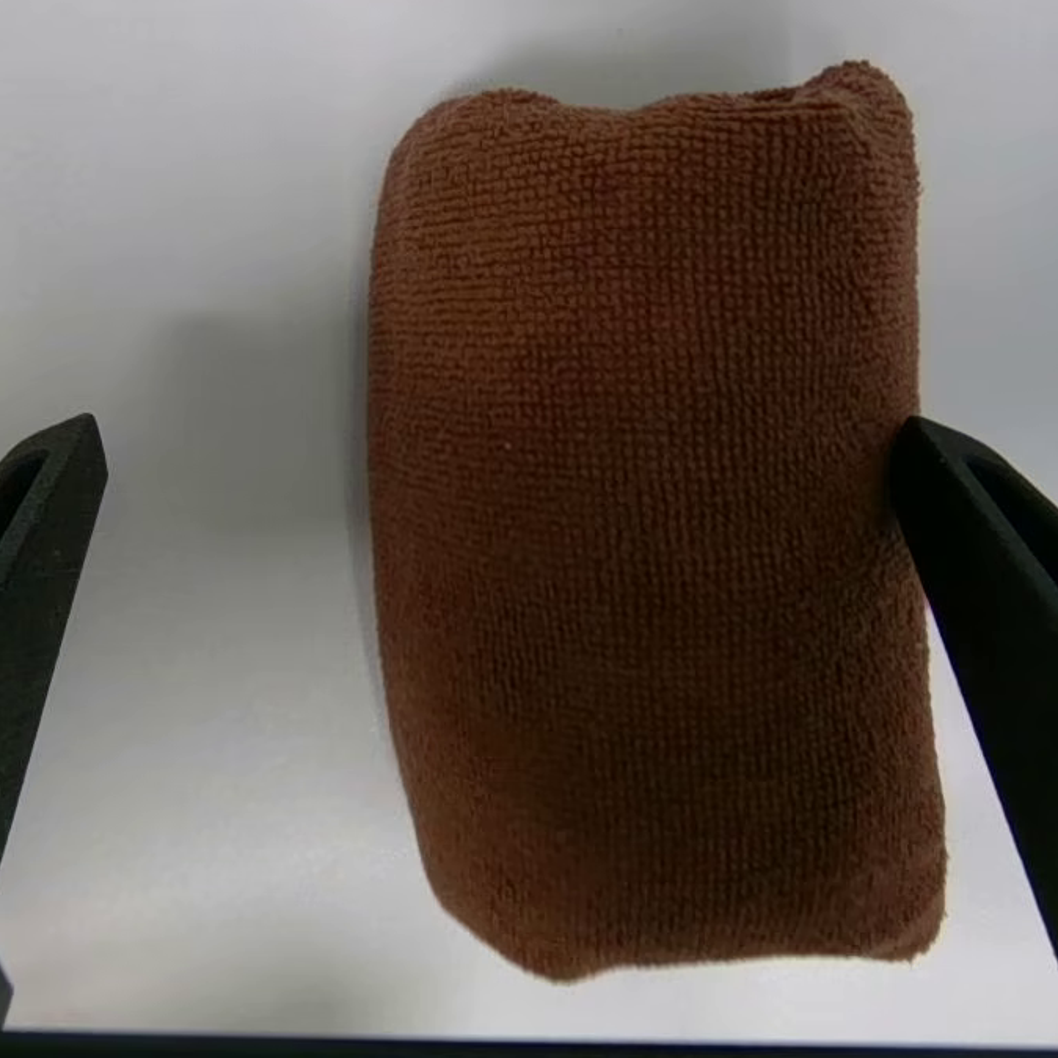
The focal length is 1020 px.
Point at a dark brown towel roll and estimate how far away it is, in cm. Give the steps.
Pixel: (641, 377)
Opposite edges: (633, 111), (669, 963)
Apparent size = √((669 - 633)² + (963 - 111)²) = 853 px
Physical size ≈ 11.1 cm
Distance from the camera = focal length · physical size / apparent size = 1020 · 11.1 / 853 = 13.3 cm
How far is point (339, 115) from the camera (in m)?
0.159
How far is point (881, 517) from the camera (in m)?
0.128
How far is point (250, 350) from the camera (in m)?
0.164
